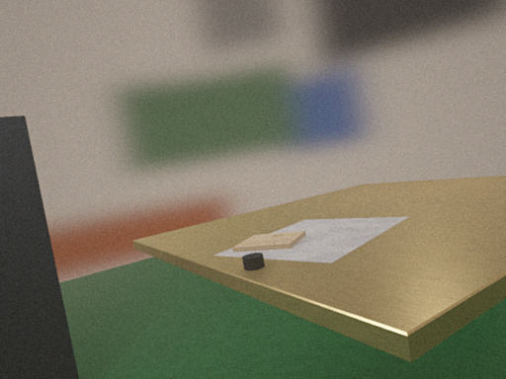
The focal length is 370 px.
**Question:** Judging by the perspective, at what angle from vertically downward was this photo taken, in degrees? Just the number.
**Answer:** 86

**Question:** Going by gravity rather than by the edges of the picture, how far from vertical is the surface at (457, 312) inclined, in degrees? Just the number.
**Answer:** 1

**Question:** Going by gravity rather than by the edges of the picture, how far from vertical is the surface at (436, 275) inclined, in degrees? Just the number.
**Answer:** 90

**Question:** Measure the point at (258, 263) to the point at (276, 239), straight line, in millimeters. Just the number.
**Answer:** 176

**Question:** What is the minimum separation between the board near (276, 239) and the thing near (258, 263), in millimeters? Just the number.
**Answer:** 95

